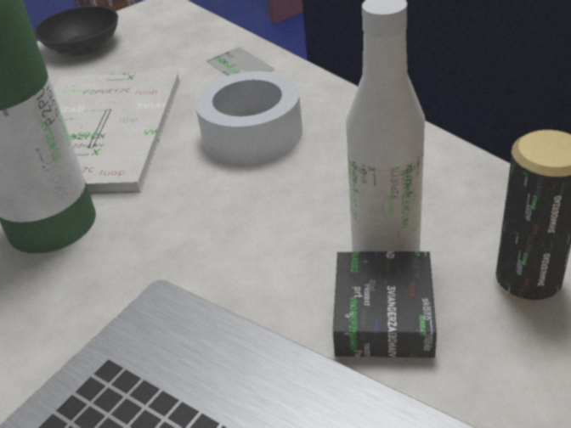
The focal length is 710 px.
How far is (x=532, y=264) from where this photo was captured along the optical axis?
0.543 metres

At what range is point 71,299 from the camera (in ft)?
2.046

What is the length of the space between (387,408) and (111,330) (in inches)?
9.03

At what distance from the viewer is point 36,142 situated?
607 mm

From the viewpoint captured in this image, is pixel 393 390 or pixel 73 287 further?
pixel 73 287

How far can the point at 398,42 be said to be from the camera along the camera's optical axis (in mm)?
489

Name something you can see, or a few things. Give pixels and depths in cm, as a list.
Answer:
- book (116,125): 81.1 cm
- bowl (77,30): 103.2 cm
- bottle (385,138): 52.0 cm
- box (384,305): 54.4 cm

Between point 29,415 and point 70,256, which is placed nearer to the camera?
point 29,415

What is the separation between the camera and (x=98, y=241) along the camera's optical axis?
68.0cm

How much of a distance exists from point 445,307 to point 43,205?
36.4 cm

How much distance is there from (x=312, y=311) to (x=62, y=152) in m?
0.264

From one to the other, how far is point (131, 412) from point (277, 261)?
0.191m

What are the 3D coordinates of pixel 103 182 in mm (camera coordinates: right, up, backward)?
(-187, 33, -729)

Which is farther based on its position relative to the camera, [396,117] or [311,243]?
[311,243]

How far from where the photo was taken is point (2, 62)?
1.827ft

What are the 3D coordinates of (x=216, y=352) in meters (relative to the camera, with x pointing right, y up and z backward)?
(-0.053, -0.107, -0.547)

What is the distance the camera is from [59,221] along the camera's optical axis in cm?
65.9

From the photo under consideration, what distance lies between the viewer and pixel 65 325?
0.600m
